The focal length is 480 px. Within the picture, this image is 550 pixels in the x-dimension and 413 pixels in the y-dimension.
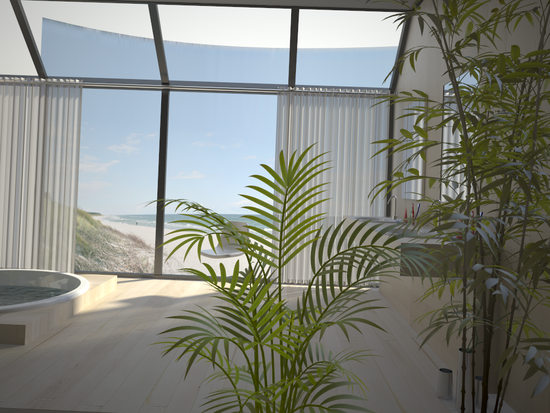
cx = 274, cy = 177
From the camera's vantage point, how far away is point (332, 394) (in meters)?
2.42

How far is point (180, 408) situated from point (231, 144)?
13.4m

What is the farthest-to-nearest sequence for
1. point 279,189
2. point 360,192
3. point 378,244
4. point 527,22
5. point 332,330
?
point 360,192 > point 332,330 > point 378,244 > point 527,22 > point 279,189

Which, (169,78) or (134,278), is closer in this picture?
(134,278)

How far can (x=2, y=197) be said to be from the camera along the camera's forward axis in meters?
5.09

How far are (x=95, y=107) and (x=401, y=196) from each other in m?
11.9

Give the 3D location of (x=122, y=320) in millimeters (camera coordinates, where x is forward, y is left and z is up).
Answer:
(3569, 1147, -1067)

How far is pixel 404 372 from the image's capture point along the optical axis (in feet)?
9.04

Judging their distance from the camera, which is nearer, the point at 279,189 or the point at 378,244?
the point at 279,189

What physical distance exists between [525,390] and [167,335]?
85.2 inches

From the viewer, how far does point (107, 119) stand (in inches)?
569

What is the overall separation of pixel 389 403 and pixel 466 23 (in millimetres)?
2377

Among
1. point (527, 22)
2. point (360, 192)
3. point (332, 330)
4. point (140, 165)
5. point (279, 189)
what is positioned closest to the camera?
point (279, 189)

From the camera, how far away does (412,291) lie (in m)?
3.68

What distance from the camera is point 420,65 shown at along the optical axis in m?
4.17

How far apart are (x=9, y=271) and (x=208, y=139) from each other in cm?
1108

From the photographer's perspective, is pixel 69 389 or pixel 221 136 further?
pixel 221 136

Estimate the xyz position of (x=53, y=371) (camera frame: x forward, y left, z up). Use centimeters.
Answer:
(258, 120, -105)

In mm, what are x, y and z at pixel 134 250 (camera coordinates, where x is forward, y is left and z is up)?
(14792, 4386, -2266)

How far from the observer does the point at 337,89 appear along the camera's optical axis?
504cm

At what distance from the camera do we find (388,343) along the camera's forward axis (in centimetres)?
327

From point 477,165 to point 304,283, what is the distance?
389 centimetres

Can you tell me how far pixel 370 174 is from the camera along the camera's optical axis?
16.5 ft
